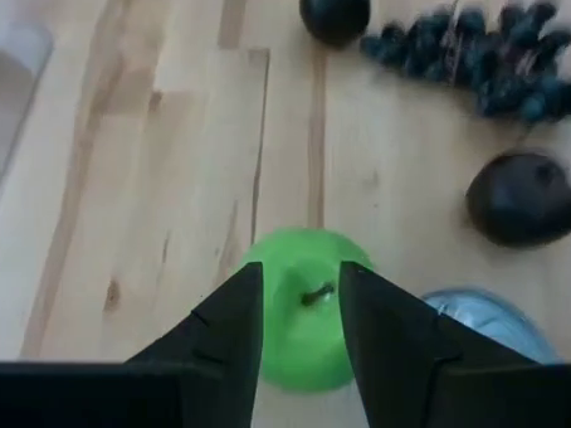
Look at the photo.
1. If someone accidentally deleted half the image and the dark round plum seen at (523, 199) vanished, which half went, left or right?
Right
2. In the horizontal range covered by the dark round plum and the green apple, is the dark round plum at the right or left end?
Right
